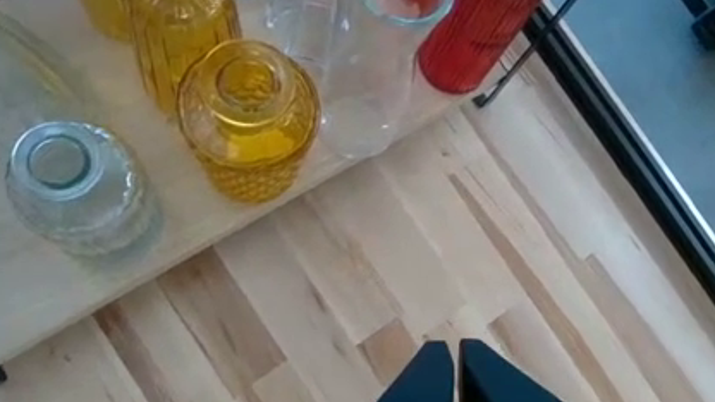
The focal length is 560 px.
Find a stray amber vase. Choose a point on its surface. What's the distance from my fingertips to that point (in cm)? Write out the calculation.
Where the fingertips would meet: pixel (454, 363), depth ~ 10.9 cm
Stray amber vase: pixel (250, 110), depth ~ 26.9 cm
Ahead = object depth - fingertip depth = 26.9 - 10.9 = 16.0 cm
Right of the fingertips ~ -8.3 cm
Down from the fingertips ~ -9.5 cm
Distance = sqrt(ahead**2 + right**2 + down**2) = sqrt(16.0**2 + (-8.3)**2 + (-9.5)**2) = 20.4 cm
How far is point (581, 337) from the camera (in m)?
0.444
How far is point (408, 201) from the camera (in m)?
0.432
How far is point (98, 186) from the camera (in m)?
0.252
